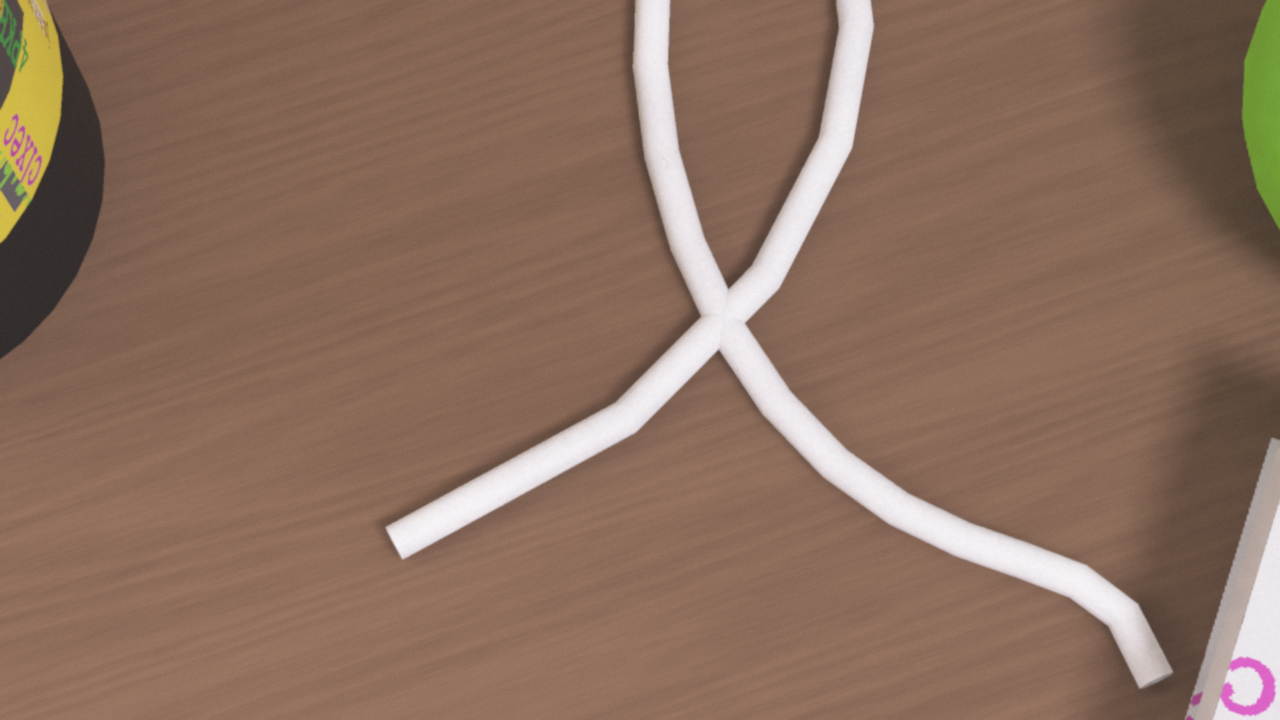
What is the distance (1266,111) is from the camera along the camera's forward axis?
0.467 meters

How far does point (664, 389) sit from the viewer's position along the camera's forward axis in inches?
19.43

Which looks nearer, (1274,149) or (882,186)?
(1274,149)

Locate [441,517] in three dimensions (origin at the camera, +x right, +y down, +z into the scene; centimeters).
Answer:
(-3.5, 2.8, 48.6)

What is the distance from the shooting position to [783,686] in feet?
1.587

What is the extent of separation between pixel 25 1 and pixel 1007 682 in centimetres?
20.3

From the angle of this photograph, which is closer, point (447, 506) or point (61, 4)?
point (447, 506)

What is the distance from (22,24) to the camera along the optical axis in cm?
44.3

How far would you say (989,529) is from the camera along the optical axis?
0.488 m

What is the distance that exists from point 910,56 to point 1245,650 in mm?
133

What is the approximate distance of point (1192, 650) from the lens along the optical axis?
0.486 metres

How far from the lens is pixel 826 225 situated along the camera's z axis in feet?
1.669

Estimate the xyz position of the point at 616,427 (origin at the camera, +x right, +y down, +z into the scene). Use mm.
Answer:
(-4, 12, 491)

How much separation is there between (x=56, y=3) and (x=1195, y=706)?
0.246 meters

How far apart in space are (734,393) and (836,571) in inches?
1.47

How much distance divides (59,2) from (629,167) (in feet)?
0.369

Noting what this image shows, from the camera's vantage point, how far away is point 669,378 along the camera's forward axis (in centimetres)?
49.4

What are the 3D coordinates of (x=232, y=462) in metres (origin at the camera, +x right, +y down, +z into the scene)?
(-0.073, 0.018, 0.496)

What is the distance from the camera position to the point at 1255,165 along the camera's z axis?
47.7 centimetres

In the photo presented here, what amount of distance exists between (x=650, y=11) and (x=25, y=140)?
0.122 meters
